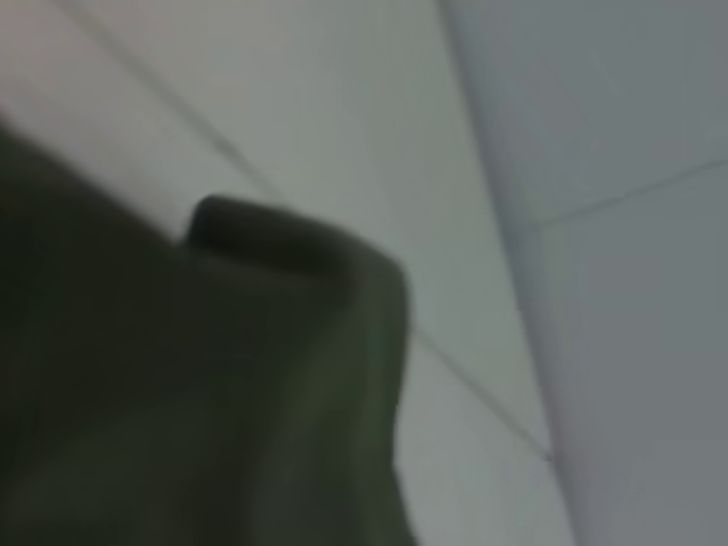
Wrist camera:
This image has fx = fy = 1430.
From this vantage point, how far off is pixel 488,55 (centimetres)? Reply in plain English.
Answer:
The estimated depth of pixel 488,55 from the camera is 110.9 cm.
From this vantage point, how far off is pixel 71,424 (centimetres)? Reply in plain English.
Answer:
The estimated depth of pixel 71,424 from the camera is 28.7 cm.
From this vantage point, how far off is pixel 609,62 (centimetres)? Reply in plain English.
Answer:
The estimated depth of pixel 609,62 from the camera is 106.7 cm.
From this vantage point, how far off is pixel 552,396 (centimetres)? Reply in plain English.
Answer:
The estimated depth of pixel 552,396 from the camera is 98.5 cm.
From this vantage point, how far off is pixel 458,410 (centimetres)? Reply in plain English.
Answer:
The estimated depth of pixel 458,410 from the camera is 76.1 cm.
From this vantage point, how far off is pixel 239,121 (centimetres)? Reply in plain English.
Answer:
The estimated depth of pixel 239,121 from the camera is 58.1 cm.
